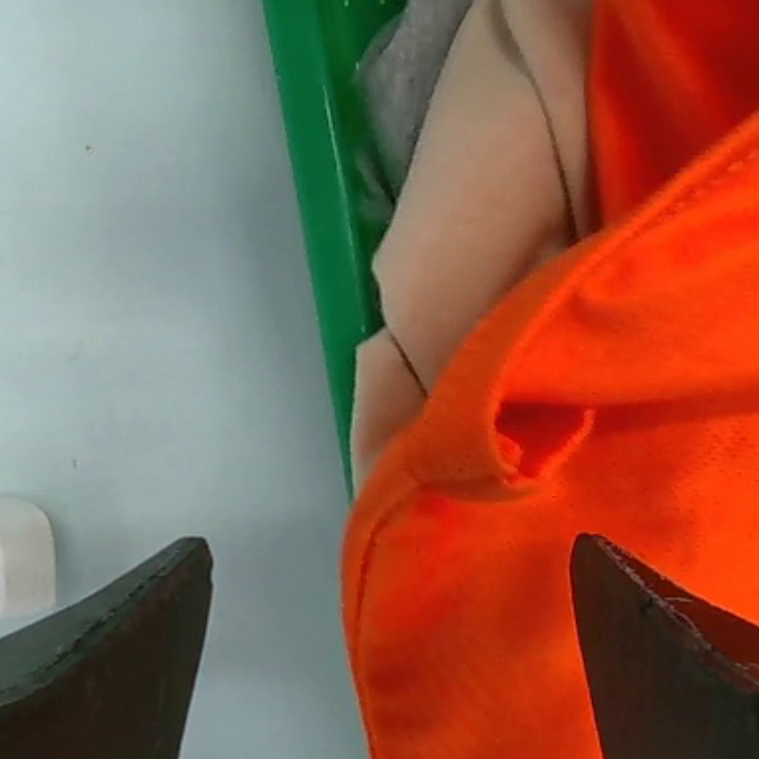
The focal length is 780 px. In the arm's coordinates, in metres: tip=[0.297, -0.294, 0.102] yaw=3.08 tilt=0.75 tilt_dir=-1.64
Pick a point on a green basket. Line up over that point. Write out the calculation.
Green basket: pixel (323, 22)
Where the gripper would land: (390, 545)
Offset right in the image: about -0.013 m
Offset up in the image: about 0.108 m
Image right, in the arm's axes = (cos(yaw), sin(yaw)) = (cos(3.08), sin(3.08)) = (-0.998, 0.062)
Image up, in the arm's axes = (-sin(yaw), cos(yaw)) = (-0.062, -0.998)
Move = offset right * image right + offset up * image up = -0.013 * (-0.998, 0.062) + 0.108 * (-0.062, -0.998) = (0.006, -0.109) m
Target = tip + move = (0.297, -0.294) + (0.006, -0.109) = (0.303, -0.403) m
Length of the move = sqrt(0.006^2 + (-0.109)^2) = 0.109 m
Lined up before the move (within 0.02 m)? 0.109 >= 0.02, so no
